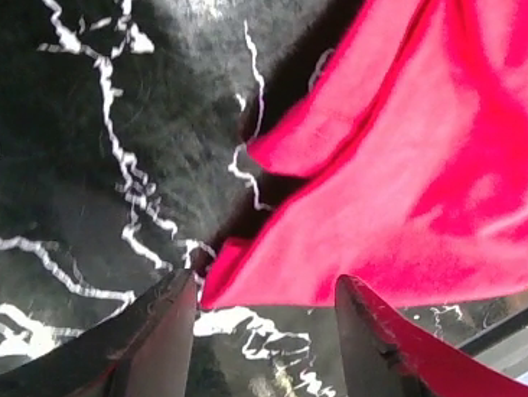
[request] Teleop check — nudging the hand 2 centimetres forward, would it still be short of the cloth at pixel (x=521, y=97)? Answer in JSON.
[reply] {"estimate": true}
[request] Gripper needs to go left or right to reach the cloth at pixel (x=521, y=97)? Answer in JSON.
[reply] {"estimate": "right"}
